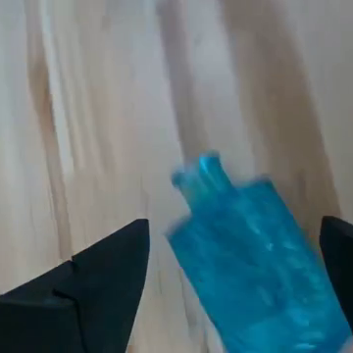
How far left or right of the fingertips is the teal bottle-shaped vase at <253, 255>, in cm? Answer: 1.4 centimeters right
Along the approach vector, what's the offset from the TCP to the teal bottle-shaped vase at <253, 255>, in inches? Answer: 1.6 inches
